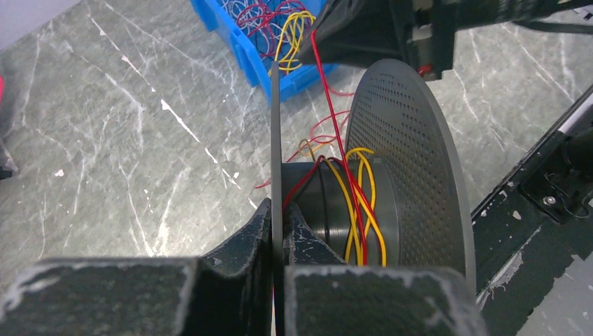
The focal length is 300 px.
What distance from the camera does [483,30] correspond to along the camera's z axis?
49.0 centimetres

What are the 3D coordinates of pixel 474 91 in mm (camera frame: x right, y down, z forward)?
(272, -119, 455)

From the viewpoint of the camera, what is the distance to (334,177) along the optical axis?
17.3cm

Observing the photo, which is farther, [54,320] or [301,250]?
[301,250]

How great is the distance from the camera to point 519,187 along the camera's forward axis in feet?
1.322

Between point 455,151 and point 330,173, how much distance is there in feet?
0.235

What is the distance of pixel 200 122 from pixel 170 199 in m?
0.120

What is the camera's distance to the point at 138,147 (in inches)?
17.47

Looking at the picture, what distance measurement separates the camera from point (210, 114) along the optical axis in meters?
0.457

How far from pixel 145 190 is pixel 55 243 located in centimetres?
13.5

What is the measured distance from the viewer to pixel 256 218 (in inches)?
4.49

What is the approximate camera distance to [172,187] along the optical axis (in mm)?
422

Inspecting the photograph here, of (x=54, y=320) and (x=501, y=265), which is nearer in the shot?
(x=54, y=320)

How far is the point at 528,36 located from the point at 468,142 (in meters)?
0.227

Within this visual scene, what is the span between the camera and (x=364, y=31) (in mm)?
179

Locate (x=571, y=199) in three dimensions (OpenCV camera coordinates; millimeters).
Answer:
(359, 38, 388)

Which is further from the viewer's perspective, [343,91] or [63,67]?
[63,67]

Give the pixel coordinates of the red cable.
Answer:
(324, 83)
